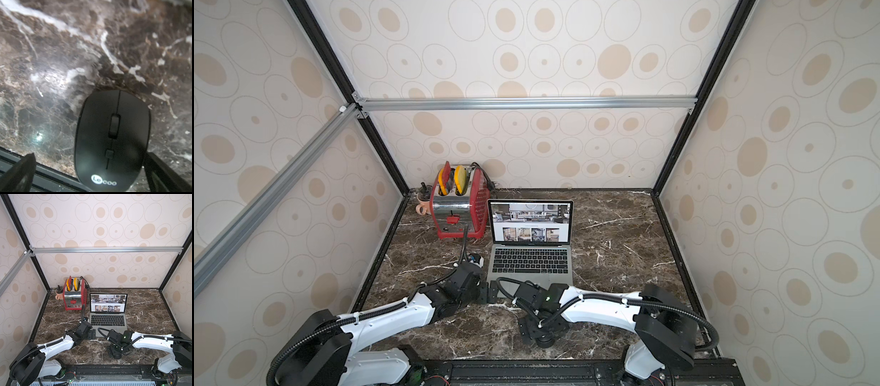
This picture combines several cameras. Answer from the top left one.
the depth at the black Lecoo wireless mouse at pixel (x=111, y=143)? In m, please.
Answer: From the lens, the black Lecoo wireless mouse at pixel (x=111, y=143) is about 0.090 meters away.
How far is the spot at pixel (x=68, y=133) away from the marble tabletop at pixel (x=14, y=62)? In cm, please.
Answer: The actual distance between the spot at pixel (x=68, y=133) and the marble tabletop at pixel (x=14, y=62) is close to 8.2 centimeters.
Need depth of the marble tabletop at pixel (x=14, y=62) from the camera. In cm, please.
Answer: The camera is separated from the marble tabletop at pixel (x=14, y=62) by 9.9 centimeters.
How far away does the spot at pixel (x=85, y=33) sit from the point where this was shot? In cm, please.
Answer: In this image, the depth of the spot at pixel (x=85, y=33) is roughly 8.5 centimeters.
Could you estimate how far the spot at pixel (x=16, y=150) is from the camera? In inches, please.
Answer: The range from the camera to the spot at pixel (x=16, y=150) is 5.6 inches.
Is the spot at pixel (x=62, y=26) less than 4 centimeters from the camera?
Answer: no
